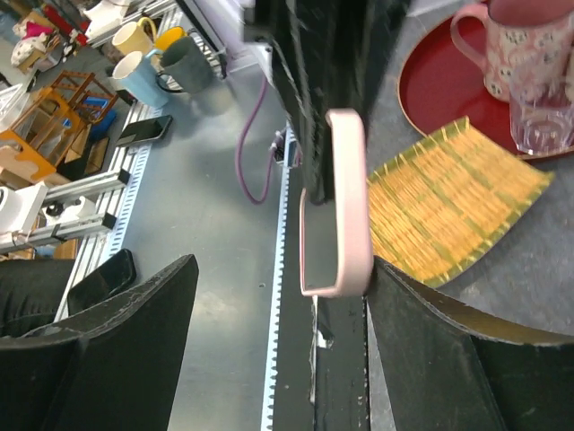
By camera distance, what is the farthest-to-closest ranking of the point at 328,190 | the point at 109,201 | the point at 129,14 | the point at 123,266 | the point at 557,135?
the point at 129,14, the point at 109,201, the point at 123,266, the point at 557,135, the point at 328,190

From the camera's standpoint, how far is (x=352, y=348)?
41.2 centimetres

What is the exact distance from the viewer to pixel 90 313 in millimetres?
88

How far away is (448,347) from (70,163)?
2763mm

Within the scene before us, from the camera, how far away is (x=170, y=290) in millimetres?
116

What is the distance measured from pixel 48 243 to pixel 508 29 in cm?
90.5

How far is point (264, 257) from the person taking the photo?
1.716ft

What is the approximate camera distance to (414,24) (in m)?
0.610

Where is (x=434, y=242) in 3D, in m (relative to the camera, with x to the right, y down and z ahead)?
(0.178, 0.032, 0.417)

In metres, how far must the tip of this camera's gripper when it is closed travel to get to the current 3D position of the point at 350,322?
0.309

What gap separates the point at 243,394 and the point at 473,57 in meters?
0.531

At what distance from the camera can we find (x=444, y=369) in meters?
0.077

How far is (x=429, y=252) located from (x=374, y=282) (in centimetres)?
31.0

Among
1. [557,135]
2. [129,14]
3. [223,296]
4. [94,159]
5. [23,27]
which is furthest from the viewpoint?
[23,27]

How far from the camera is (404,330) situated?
10.2cm

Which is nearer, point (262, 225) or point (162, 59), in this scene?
point (262, 225)

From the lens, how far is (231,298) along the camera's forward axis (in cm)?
51.5

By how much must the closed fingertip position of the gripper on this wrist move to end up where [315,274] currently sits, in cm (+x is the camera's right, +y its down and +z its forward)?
(1.6, 0.7, 1.7)

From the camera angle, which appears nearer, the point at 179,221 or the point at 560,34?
the point at 560,34

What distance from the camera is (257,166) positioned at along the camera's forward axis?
61.5cm

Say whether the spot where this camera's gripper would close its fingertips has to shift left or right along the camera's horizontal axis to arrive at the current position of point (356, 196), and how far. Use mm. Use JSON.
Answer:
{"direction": "right", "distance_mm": 28}

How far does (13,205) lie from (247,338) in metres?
0.698

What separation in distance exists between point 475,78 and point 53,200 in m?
0.906

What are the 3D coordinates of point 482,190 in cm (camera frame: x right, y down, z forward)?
(22.9, -3.0, 40.6)

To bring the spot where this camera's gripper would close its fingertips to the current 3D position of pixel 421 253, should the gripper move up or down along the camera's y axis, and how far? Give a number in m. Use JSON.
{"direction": "down", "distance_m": 0.024}

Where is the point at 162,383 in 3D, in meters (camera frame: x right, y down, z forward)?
(-0.038, 0.052, 0.108)

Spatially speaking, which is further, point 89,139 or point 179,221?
point 89,139
